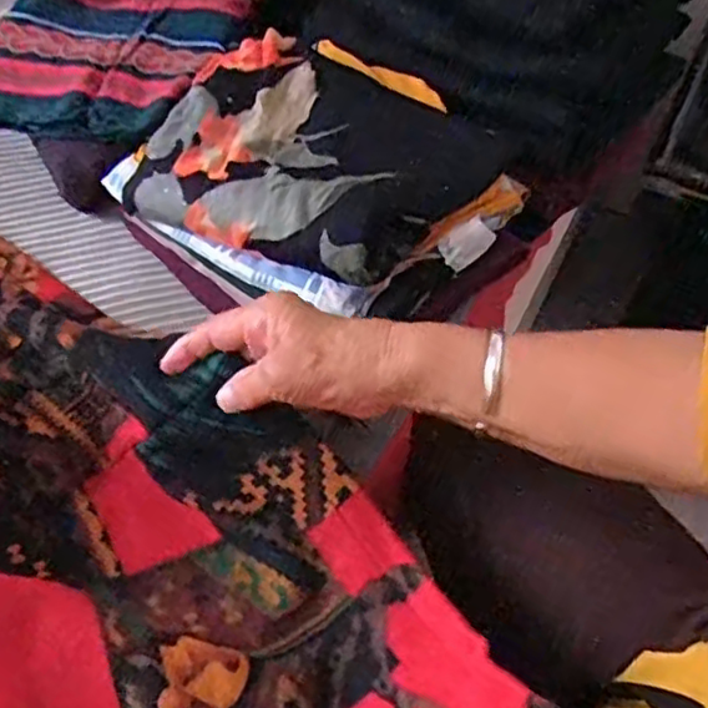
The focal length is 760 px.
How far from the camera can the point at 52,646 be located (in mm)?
389

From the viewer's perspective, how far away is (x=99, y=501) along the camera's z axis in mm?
471

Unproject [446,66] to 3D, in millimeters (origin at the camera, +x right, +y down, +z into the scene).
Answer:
(97, -302, 803)

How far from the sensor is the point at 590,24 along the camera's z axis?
2.245 ft

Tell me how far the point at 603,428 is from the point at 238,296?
0.276 meters

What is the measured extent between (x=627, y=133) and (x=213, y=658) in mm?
615

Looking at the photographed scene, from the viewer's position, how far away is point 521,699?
0.332 meters

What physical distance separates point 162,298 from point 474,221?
24.4 cm

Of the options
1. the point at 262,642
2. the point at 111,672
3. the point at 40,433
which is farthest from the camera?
the point at 40,433

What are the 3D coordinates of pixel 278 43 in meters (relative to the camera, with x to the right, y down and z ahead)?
(-0.056, -0.229, 0.559)

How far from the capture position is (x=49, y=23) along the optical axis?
0.644 meters

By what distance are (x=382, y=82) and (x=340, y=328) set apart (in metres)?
0.249

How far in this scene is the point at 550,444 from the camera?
0.406 m

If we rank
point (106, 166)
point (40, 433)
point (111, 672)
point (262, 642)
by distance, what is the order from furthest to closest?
point (106, 166), point (40, 433), point (262, 642), point (111, 672)

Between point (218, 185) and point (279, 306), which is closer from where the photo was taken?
point (279, 306)

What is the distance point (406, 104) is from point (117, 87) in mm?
235

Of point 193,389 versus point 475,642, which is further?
point 193,389

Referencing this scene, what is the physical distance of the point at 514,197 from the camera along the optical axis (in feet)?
1.775

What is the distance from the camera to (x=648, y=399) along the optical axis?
1.270 feet

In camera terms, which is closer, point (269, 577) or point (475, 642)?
point (475, 642)

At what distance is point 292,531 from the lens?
1.511 feet

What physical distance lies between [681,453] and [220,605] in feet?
0.873

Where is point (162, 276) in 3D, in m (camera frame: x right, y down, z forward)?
(-0.151, -0.062, 0.599)
